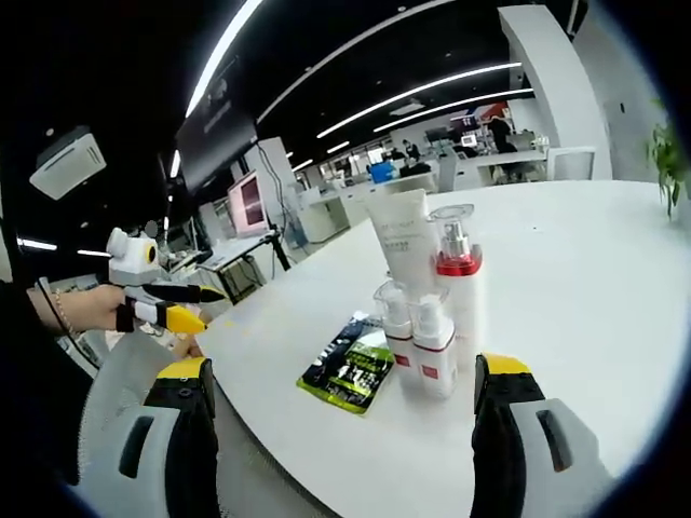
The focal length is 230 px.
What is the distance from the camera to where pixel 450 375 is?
16.6 centimetres

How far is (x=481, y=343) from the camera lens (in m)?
0.185

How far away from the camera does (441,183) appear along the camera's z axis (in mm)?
2022

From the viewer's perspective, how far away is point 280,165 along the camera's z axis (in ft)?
14.557

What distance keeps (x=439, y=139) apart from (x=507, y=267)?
539.8 cm

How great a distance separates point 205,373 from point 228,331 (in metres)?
0.463

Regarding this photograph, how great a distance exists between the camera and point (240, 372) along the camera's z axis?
327mm

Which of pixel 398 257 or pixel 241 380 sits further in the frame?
pixel 241 380

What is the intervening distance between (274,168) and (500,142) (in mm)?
4417

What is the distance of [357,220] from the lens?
3.174m

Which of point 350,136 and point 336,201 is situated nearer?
point 336,201

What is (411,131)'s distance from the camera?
482.8 cm

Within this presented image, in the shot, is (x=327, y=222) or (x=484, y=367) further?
(x=327, y=222)

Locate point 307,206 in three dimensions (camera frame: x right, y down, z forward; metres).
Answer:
(-0.605, -0.918, 3.842)

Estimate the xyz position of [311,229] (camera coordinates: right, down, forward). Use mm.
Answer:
(-542, -539, 3987)

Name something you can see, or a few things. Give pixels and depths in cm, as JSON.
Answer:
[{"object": "red collar", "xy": [458, 264], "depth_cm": 16.3}, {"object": "tall white tube", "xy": [396, 243], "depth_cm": 20.3}]

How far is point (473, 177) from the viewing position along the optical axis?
1.929 metres

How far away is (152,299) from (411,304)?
0.948 feet
